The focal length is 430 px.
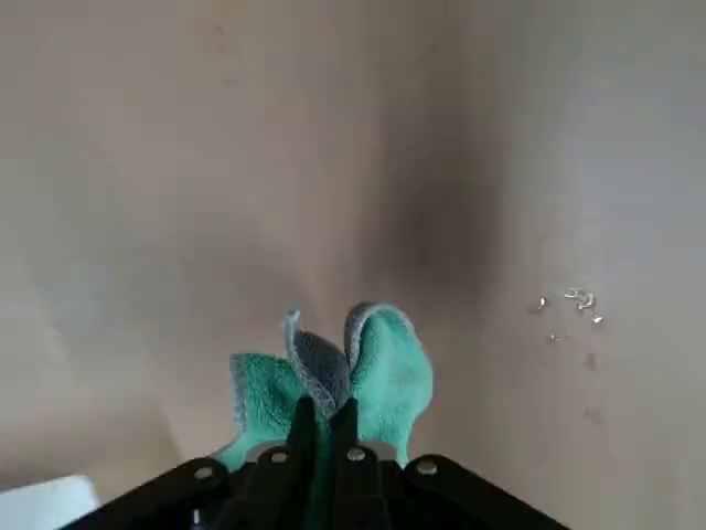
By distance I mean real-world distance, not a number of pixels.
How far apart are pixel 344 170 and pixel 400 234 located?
60 mm

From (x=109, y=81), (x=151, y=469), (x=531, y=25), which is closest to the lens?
(x=109, y=81)

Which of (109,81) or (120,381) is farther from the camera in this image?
(120,381)

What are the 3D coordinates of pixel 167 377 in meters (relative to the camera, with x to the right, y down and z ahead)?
(-0.137, 0.081, 0.311)

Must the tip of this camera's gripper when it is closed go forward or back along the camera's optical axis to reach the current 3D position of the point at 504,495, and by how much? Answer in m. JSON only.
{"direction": "back", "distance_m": 0.063}

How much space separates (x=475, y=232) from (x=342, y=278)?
0.336 feet

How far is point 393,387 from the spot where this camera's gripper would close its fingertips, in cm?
2.6

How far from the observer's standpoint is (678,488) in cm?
41.2

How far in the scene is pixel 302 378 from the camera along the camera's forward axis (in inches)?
5.62

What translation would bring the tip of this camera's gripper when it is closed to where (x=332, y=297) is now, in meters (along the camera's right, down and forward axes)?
(-0.007, -0.032, 0.154)

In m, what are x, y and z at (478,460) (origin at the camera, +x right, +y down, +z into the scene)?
(0.108, 0.169, 0.370)

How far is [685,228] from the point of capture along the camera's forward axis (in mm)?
332

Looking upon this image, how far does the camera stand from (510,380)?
0.35 metres

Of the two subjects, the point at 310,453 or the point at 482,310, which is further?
the point at 482,310

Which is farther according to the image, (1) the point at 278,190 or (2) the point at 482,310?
(2) the point at 482,310

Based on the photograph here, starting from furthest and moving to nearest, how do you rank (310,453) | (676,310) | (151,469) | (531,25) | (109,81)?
(676,310) > (151,469) > (531,25) > (109,81) > (310,453)

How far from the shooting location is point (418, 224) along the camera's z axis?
0.30 m

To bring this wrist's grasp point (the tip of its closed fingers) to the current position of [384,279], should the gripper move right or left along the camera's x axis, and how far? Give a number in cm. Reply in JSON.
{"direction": "right", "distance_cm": 3.0}

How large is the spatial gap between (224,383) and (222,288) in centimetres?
7.5

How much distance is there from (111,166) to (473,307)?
0.27 metres

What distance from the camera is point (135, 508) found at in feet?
0.29

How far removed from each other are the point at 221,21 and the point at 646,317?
38.5 cm

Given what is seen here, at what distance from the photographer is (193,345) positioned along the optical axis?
306mm

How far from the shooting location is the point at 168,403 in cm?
31.7

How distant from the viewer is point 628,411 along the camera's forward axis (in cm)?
37.7

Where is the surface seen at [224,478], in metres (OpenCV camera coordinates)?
(-0.032, 0.053, 0.106)

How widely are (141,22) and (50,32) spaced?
0.165ft
